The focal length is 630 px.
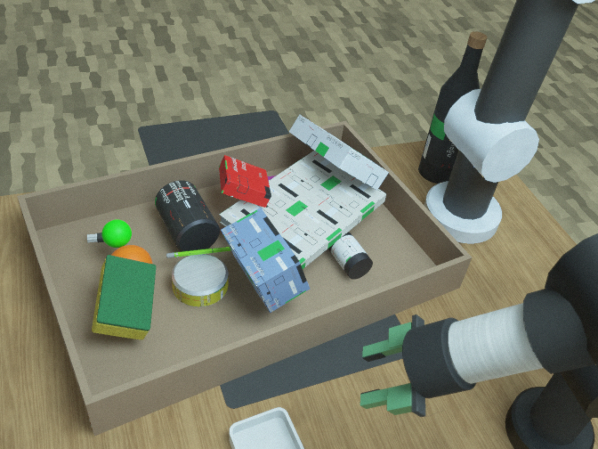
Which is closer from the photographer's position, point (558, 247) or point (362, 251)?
point (362, 251)

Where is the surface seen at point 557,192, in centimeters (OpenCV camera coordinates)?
(111.4, -13.6, 263.8)

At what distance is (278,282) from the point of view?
87.3 cm

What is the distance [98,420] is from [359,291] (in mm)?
433

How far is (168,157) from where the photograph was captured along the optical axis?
3.997 ft

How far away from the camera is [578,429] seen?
0.783 m

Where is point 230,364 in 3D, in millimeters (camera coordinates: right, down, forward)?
(-93, 189, 850)

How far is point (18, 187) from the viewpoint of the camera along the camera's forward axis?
2367 mm

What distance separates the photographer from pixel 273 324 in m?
0.951

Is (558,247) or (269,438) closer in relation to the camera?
(269,438)

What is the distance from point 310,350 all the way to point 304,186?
29.7cm

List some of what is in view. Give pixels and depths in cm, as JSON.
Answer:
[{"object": "box", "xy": [266, 259], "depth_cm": 88.1}, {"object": "bottle", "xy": [351, 257], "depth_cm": 100.7}, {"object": "can", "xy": [186, 216], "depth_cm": 99.9}]

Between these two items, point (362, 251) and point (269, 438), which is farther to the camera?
point (362, 251)

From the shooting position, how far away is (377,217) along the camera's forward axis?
1144 millimetres

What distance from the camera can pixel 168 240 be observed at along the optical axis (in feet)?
3.472

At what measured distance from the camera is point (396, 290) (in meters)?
0.939

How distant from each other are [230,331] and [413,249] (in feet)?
1.181

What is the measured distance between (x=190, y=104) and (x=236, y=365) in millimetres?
2162
